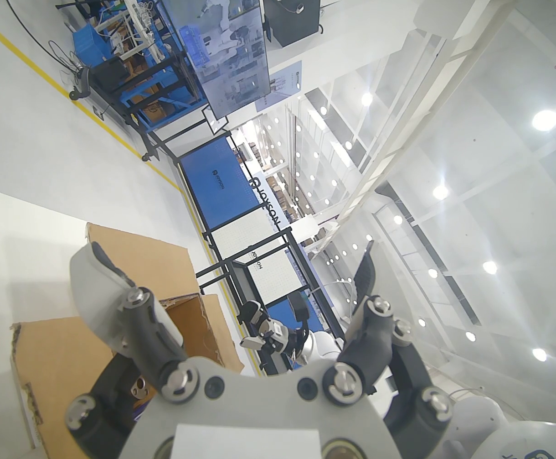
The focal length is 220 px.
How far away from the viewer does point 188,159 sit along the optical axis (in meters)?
3.715

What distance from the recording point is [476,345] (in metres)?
5.083

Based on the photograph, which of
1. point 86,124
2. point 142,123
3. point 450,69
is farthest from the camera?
point 450,69

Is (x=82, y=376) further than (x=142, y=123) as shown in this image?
No

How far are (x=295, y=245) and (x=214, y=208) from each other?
8.844ft

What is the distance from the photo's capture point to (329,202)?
603.7 centimetres

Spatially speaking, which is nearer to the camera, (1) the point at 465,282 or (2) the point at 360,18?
(2) the point at 360,18

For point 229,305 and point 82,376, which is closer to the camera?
point 82,376

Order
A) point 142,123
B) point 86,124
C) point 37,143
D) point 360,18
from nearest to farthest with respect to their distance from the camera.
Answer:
point 37,143, point 86,124, point 142,123, point 360,18

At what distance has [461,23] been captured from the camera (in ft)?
10.648

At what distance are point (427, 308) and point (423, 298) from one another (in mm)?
282

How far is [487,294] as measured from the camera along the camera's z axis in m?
4.567

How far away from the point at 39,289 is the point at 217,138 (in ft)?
12.697

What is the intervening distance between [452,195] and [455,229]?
2.449ft

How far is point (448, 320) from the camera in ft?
17.325

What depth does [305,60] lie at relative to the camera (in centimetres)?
330.7

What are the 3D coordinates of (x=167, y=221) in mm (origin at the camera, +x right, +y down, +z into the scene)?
(-1253, -87, 2397)

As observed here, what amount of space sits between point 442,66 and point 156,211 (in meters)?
5.533

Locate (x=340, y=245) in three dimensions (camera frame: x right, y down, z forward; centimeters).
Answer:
(175.4, 44.6, 629.0)

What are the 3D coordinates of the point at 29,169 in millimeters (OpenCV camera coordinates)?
(-1334, -324, 1001)

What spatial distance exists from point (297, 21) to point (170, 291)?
3989 millimetres

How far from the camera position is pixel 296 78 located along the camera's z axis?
3.502 m

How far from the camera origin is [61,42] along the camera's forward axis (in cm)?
178.6
